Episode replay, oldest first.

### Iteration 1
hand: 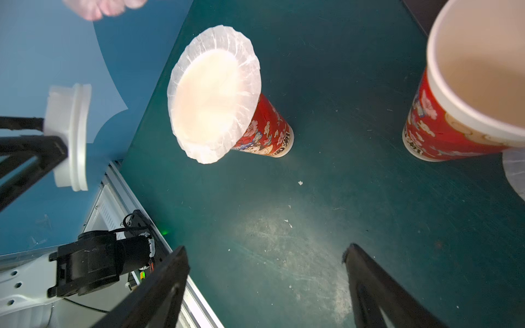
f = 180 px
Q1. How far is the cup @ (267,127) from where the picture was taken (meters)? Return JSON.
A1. {"answer_m": 0.209}


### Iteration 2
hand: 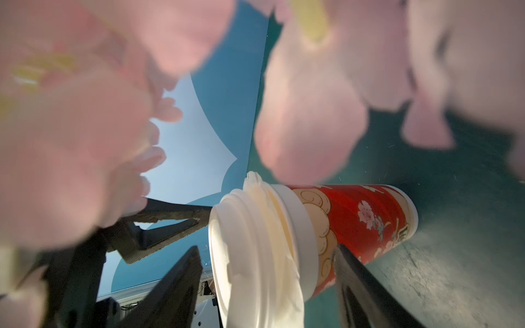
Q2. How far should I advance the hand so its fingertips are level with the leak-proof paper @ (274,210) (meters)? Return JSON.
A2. {"answer_m": 0.024}

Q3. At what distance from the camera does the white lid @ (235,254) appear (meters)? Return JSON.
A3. {"answer_m": 0.099}

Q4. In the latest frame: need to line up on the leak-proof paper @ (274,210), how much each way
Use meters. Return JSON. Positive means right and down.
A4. {"right_m": 0.007, "down_m": -0.012}

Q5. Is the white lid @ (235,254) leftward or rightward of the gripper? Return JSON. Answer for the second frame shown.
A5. {"answer": "left"}

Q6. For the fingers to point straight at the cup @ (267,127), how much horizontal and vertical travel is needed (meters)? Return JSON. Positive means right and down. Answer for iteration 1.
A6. {"right_m": 0.005, "down_m": -0.023}

